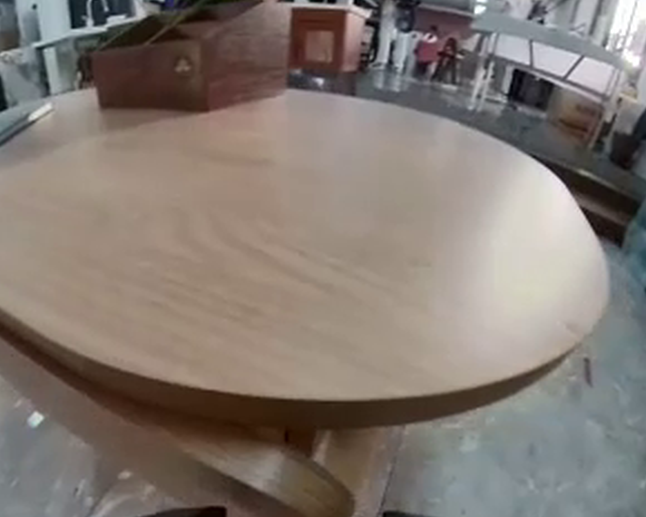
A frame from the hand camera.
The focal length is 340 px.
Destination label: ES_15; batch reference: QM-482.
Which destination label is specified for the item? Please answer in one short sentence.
The specified destination label is ES_15.
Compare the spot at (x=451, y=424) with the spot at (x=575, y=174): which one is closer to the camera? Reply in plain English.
It's the spot at (x=451, y=424).
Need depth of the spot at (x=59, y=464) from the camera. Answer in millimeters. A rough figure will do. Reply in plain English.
The spot at (x=59, y=464) sits about 378 mm away.
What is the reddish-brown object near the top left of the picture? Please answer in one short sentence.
It is a reddish-brown box with a small light emblem on its side.
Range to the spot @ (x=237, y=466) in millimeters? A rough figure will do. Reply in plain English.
I'd say 71 mm.
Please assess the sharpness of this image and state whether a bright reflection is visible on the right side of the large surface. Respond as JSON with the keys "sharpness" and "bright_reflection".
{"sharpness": "somewhat blurry", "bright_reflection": true}
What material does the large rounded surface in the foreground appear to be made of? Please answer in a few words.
Light-coloured wood
